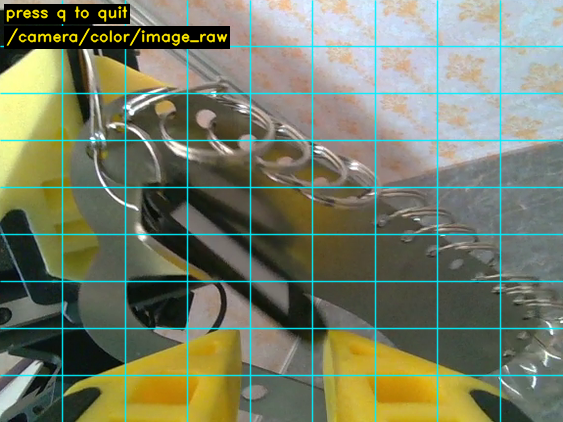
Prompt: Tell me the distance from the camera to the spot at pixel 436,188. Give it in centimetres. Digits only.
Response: 67.9

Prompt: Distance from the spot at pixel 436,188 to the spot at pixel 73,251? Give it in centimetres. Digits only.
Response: 66.7

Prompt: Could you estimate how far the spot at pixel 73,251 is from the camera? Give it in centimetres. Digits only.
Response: 10.3

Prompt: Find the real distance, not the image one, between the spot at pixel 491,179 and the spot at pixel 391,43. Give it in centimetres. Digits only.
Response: 25.3

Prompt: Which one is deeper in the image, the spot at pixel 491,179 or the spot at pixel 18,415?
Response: spot at pixel 491,179

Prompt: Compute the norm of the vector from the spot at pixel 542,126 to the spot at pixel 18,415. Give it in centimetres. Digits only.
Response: 62.8

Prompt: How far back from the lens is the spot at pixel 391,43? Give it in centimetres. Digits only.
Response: 52.7

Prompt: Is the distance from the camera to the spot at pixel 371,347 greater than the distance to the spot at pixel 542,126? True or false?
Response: false

